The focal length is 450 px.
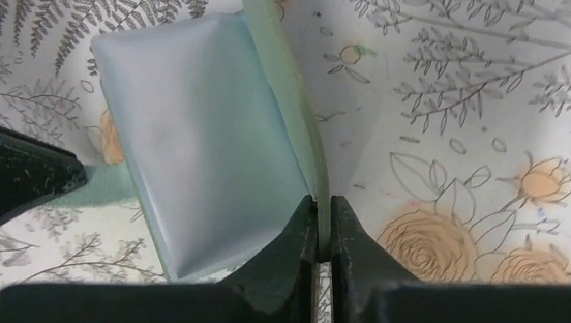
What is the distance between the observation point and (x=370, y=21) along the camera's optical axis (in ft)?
0.59

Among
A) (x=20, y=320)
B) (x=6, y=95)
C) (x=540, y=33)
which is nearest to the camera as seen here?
(x=20, y=320)

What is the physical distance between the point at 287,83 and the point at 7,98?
0.17 metres

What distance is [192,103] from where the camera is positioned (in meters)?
0.16

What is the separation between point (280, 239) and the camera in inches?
4.09

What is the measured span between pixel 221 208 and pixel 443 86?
97mm

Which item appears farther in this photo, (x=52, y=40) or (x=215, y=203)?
(x=52, y=40)

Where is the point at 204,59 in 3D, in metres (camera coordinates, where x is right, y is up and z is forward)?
(-0.029, 0.037, 0.165)

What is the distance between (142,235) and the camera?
0.23 metres

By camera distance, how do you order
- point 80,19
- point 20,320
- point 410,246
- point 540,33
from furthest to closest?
1. point 80,19
2. point 410,246
3. point 540,33
4. point 20,320

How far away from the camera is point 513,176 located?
6.44 inches

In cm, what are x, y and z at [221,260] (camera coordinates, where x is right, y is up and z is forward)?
(-2.2, -3.6, 16.5)

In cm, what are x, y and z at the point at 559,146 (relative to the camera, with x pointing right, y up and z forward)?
(10.2, 0.5, 15.7)

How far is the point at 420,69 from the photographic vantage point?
0.569 feet

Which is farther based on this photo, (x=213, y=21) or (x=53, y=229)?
(x=53, y=229)

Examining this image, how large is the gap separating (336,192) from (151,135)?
0.08 m

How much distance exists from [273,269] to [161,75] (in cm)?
10.0

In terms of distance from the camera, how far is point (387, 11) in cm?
17.6

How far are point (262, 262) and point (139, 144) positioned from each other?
0.09 metres

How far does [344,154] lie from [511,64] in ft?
0.24

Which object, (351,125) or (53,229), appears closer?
(351,125)

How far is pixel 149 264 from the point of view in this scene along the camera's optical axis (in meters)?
0.23

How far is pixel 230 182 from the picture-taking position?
0.16 metres
